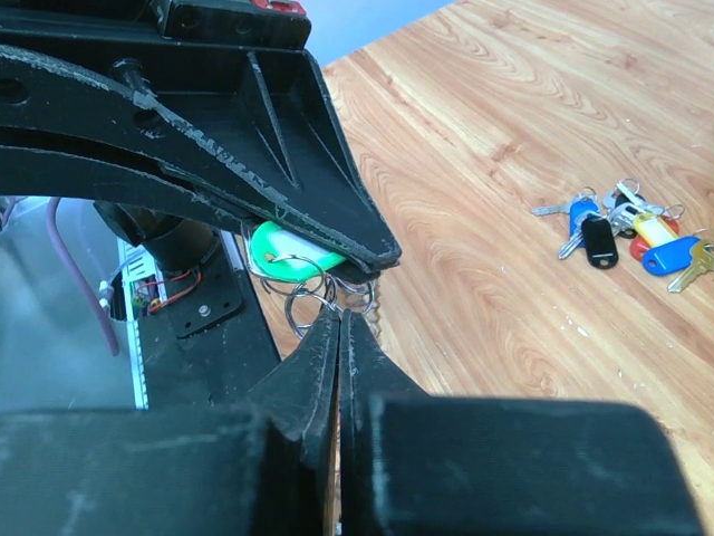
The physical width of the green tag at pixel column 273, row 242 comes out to 0.015 metres.
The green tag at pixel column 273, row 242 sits 0.148 metres from the camera.
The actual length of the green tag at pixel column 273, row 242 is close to 0.023 metres.
